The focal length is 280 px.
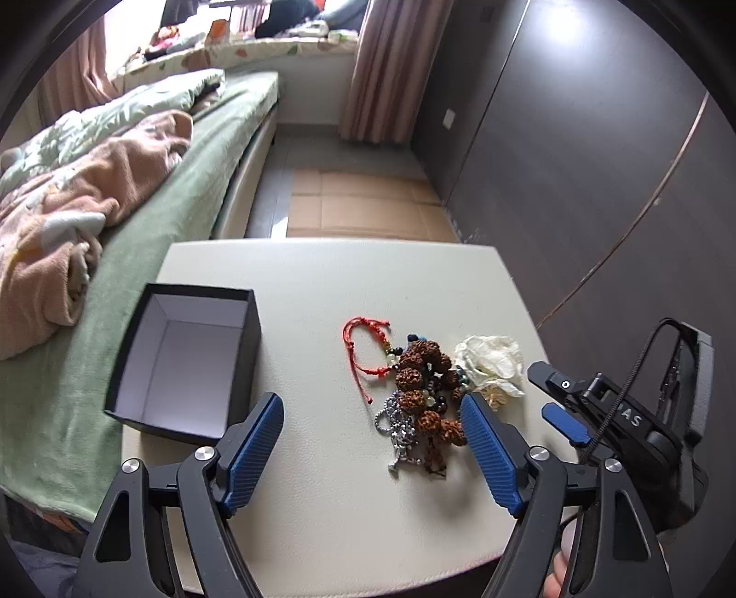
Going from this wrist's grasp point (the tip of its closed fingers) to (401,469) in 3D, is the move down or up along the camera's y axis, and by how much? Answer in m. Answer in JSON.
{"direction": "down", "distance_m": 0.084}

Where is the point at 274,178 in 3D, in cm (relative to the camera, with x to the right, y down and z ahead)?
(-43.2, -63.9, 112.2)

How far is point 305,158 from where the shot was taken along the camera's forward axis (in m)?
1.26

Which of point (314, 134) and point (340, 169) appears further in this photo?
point (314, 134)

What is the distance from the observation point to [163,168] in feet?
1.08

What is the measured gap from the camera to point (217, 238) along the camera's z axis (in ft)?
1.71

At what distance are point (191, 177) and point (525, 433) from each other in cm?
59.8

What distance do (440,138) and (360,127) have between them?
456 mm

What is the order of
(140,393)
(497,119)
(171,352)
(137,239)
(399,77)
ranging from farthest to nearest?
(399,77) > (497,119) > (137,239) > (171,352) > (140,393)

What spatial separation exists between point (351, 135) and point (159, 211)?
54.02 inches

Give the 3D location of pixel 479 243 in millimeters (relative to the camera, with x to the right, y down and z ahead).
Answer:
(400, -281, 962)

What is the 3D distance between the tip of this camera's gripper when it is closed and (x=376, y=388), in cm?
11.1

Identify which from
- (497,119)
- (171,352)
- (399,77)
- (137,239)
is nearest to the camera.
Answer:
(171,352)

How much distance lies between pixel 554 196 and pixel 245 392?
31.45 inches

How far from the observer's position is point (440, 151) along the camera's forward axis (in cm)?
117.3

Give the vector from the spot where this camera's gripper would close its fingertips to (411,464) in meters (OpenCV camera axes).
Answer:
(0.034, 0.082, 0.075)

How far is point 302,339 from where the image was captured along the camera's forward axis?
25.1cm

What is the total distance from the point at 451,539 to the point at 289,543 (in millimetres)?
126

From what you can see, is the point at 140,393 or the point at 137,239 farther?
the point at 137,239

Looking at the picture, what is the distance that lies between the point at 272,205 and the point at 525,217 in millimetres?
916

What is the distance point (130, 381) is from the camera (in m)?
0.16

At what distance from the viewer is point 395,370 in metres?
0.25

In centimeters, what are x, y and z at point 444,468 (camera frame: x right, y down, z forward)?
(6.1, 12.1, 20.4)

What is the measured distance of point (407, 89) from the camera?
1137 millimetres

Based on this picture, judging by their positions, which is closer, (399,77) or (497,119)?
(497,119)

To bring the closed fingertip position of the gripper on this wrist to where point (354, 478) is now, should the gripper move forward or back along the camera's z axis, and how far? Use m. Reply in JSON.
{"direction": "forward", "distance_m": 0.062}

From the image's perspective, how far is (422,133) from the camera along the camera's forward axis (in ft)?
4.37
